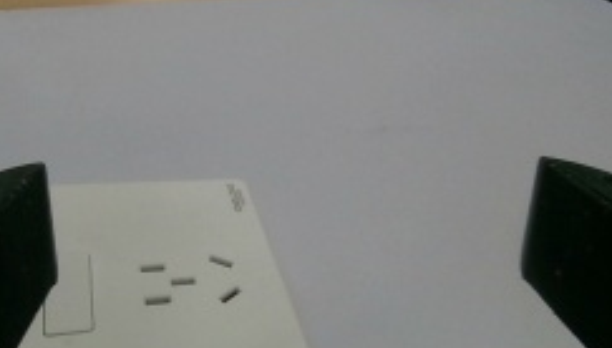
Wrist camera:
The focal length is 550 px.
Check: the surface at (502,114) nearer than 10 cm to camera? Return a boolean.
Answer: false
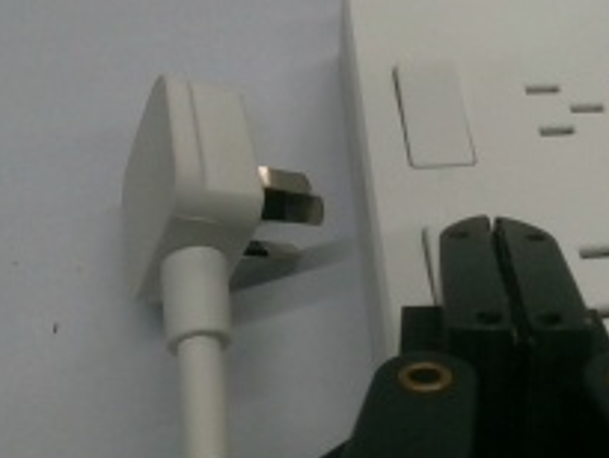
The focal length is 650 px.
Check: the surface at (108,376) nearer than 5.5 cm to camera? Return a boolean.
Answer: false
